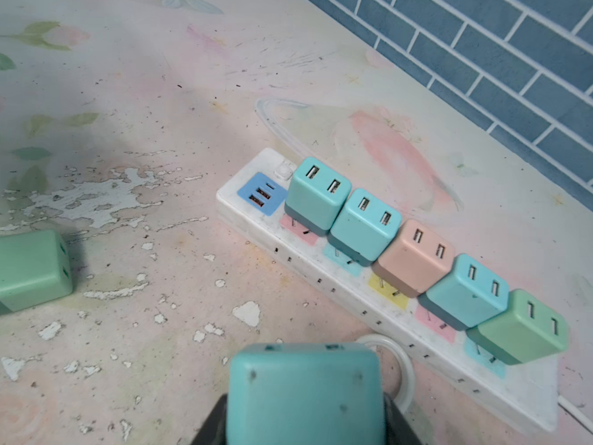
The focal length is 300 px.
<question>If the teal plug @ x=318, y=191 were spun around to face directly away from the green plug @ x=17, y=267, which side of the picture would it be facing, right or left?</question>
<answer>right</answer>
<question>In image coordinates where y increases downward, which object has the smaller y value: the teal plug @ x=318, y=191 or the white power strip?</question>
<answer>the teal plug</answer>
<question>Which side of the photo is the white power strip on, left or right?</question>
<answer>right</answer>
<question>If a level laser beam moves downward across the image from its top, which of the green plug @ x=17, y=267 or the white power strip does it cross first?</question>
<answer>the green plug</answer>
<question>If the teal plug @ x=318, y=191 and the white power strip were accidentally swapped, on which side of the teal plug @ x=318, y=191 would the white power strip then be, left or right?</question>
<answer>left</answer>
